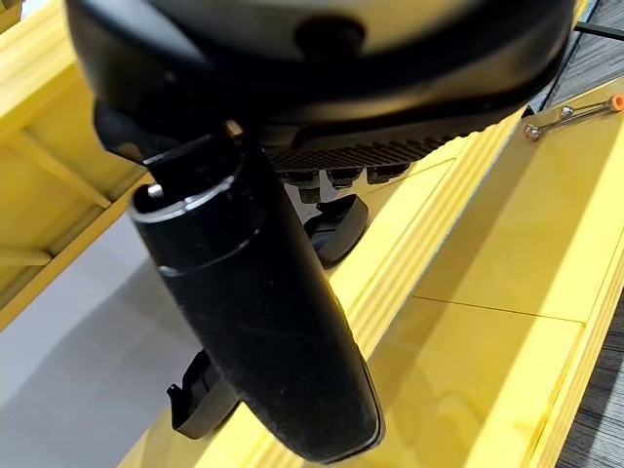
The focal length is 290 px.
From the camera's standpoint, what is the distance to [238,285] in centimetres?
6.2

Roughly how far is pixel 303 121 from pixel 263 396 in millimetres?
64

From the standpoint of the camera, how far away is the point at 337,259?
0.45m

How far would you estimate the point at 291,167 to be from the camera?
0.254ft

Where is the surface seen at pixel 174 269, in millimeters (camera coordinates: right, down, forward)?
(-29, 6, 61)

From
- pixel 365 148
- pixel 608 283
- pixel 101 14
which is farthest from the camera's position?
pixel 608 283

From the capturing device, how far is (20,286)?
1.813 feet

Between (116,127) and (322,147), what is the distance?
41 millimetres

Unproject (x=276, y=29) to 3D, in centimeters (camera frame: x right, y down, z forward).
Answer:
(-0.5, -3.2, 4.5)

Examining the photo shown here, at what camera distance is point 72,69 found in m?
0.25

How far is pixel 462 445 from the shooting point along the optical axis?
0.52 metres

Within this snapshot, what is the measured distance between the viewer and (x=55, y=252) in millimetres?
570

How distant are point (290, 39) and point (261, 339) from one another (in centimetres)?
5.8

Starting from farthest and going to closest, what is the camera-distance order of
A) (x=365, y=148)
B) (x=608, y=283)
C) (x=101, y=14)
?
(x=608, y=283) > (x=365, y=148) > (x=101, y=14)

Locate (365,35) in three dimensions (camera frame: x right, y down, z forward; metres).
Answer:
(0.008, -0.033, 0.047)

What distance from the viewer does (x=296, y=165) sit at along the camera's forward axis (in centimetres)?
7.6

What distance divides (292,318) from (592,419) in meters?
0.80

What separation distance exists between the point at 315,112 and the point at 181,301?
0.05 meters

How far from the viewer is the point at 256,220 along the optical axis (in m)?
0.06

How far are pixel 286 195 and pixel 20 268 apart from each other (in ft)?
2.31

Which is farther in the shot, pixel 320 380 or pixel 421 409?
pixel 421 409

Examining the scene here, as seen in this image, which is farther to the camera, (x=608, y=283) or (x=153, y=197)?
(x=608, y=283)
